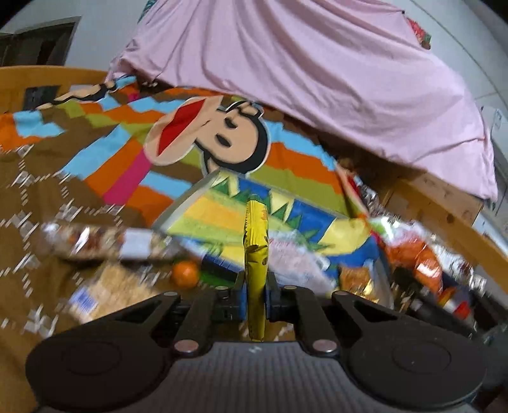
1. Which of the striped cartoon blanket near (206, 136) and the pale noodle-like pack near (105, 292) is the camera farther from?
The striped cartoon blanket is further.
2. I'm curious how wide the orange fruit near (186, 274) is. (in centimetres) No need to be exact.
Looks like 3 cm.
3. Give me the range from the camera to the yellow snack packet near (255, 254). (in centimetres) No need to be exact.
It's 11 cm away.
4. Tell me which of the orange fruit near (186, 274) and the colourful rectangular tray near (203, 219) is more distant from the lens.
The colourful rectangular tray is further away.
